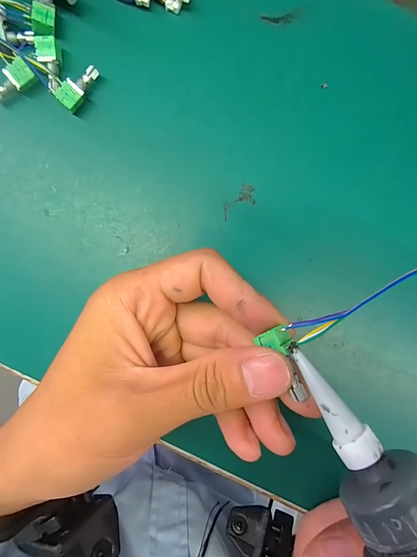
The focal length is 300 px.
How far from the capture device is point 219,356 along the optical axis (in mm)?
119

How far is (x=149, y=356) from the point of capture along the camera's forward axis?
131 millimetres

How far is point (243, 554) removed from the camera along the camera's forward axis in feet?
0.68

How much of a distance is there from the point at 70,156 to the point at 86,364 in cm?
13.1

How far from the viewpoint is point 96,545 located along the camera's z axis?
156mm

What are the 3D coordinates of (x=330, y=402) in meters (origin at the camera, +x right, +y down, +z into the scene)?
(0.043, 0.043, 0.105)

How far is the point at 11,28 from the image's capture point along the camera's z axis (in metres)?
0.17

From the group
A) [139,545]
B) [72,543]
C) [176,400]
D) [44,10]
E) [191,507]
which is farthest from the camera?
[191,507]

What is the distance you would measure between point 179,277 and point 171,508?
21.6 cm

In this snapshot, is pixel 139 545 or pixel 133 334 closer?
pixel 133 334

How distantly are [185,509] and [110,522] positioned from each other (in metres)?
0.10

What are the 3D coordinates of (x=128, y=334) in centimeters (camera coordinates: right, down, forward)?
(-3.4, 2.3, 12.7)

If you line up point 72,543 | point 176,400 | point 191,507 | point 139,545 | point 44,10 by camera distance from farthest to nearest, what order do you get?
point 191,507, point 139,545, point 44,10, point 72,543, point 176,400

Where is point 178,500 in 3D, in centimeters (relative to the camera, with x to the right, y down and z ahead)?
(-2.4, 18.3, 24.9)

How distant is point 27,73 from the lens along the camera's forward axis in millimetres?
171

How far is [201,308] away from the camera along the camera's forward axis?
0.14m

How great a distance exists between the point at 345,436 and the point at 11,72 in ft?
0.79

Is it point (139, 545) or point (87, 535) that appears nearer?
point (87, 535)

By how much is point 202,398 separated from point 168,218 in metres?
0.11

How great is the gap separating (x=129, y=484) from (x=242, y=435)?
192mm

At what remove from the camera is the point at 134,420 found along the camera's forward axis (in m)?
0.11

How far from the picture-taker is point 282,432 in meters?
0.12

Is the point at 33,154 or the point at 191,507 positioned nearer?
the point at 33,154
